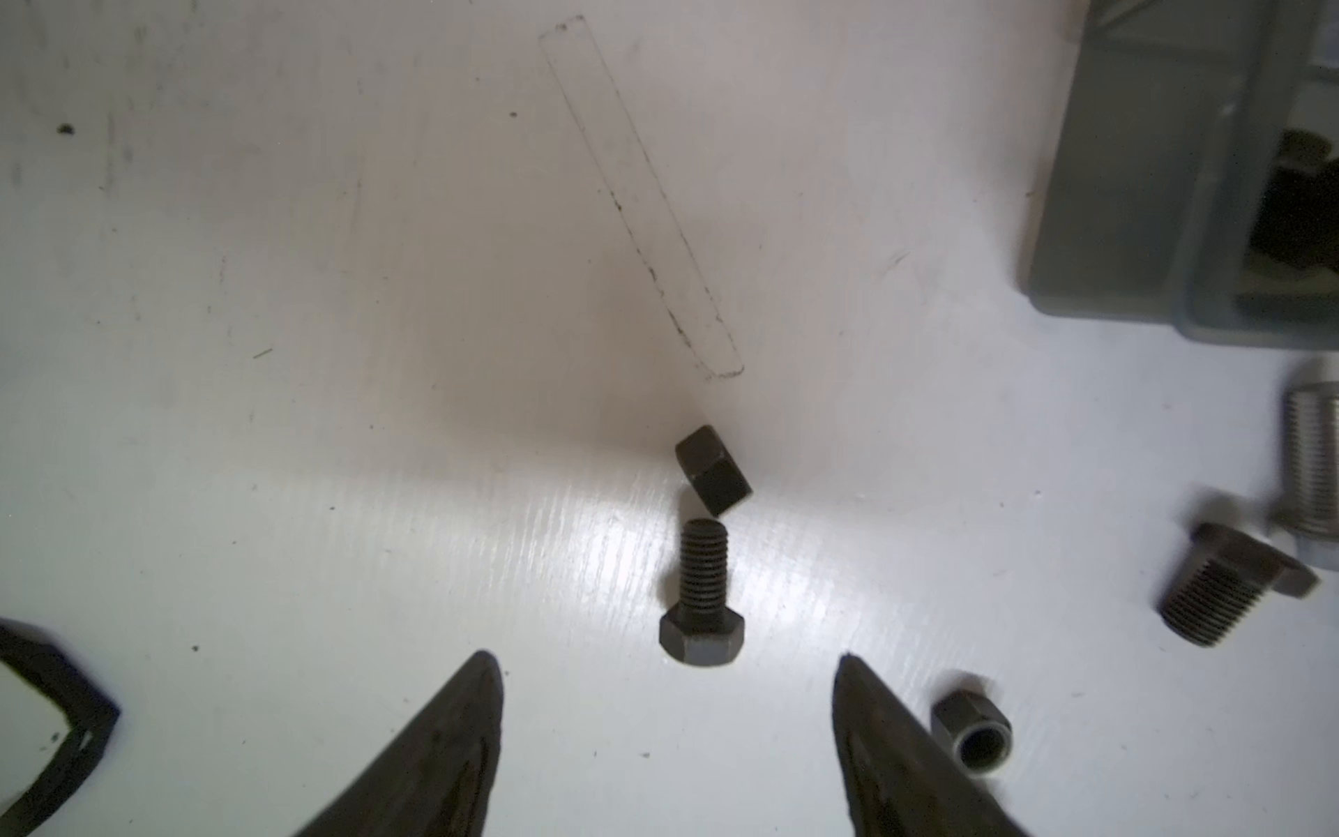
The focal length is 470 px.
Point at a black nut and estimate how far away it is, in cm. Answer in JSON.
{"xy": [969, 725], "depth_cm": 14.6}
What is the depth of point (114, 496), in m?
0.127
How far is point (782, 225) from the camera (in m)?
0.121
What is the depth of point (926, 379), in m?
0.132
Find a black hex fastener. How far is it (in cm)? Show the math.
Pixel: (708, 466)
Edges: (689, 436), (733, 506)
Span in pixels = sqrt((733 - 689)^2 + (506 - 436)^2) = 83 px
Real span ≈ 2.0 cm
Distance = focal length * real span / span in pixels = 470 * 2.0 / 83 = 11.3 cm
